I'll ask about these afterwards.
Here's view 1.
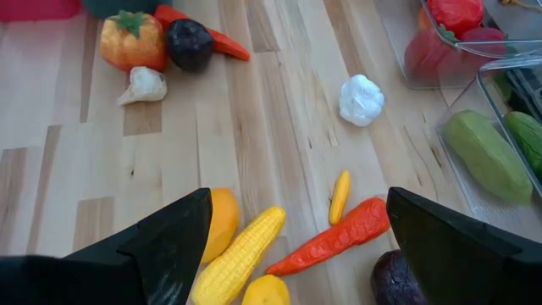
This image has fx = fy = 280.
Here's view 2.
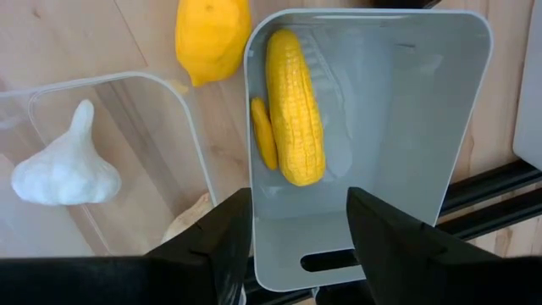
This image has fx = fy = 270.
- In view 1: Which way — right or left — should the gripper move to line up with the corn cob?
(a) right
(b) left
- b
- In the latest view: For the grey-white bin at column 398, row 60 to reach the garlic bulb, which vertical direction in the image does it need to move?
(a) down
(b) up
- a
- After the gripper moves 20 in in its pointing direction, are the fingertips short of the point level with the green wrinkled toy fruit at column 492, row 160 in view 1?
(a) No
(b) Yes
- a
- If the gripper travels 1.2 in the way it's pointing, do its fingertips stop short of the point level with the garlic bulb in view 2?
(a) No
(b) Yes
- b
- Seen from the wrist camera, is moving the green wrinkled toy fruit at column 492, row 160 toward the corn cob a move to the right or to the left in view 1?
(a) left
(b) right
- a
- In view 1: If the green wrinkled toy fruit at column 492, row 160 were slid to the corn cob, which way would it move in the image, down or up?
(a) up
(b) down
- b
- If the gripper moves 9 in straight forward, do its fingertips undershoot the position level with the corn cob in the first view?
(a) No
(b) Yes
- a
